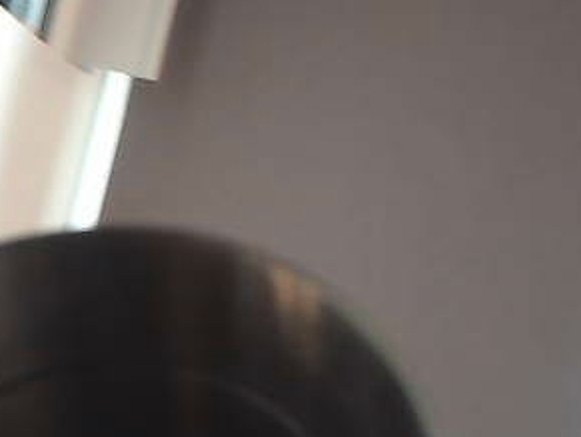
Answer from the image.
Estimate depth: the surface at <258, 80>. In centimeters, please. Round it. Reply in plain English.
The surface at <258, 80> lies at roughly 54 centimeters from the camera.
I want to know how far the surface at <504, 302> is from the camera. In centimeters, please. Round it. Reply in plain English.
Measured from the camera, the surface at <504, 302> is 49 centimeters away.
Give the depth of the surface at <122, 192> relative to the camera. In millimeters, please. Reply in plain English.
The surface at <122, 192> has a depth from the camera of 550 millimeters.
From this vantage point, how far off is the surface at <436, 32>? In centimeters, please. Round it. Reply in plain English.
In this image, the depth of the surface at <436, 32> is roughly 52 centimeters.
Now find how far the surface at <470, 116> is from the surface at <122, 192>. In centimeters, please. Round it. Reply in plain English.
As the crow flies, the surface at <122, 192> to the surface at <470, 116> is 21 centimeters.
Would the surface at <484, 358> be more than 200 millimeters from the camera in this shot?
Yes.
